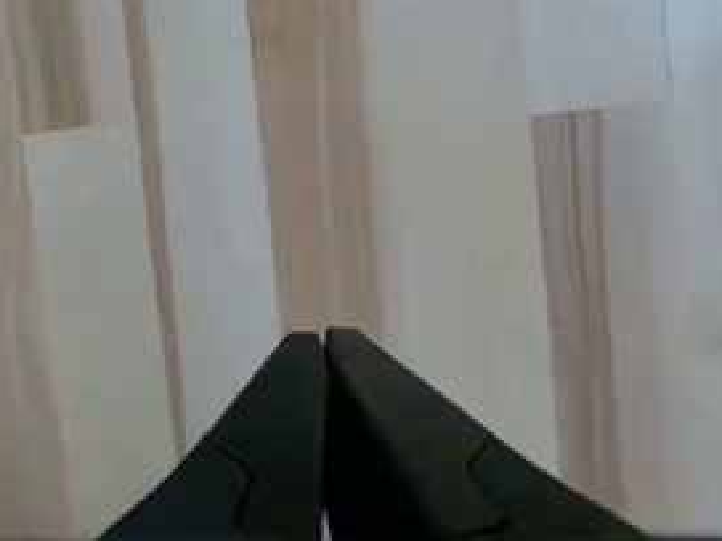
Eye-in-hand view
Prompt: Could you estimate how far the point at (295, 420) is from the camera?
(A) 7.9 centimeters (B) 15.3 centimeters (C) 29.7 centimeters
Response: (A)

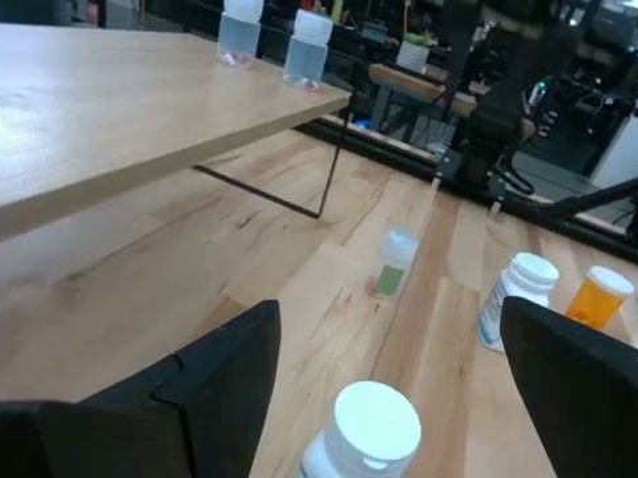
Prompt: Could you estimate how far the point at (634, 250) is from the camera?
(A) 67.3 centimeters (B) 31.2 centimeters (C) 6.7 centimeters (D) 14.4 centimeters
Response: (A)

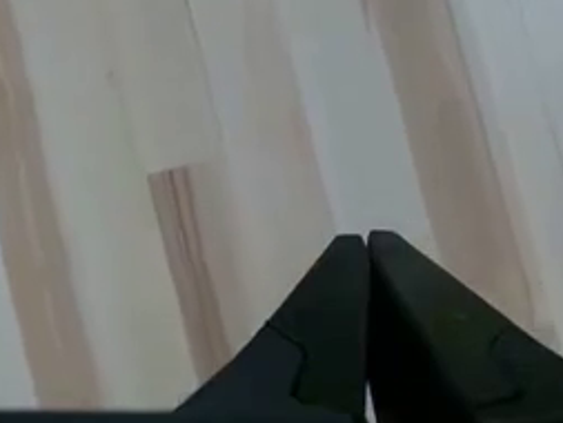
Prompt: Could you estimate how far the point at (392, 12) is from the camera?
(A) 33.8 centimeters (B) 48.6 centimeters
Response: (A)

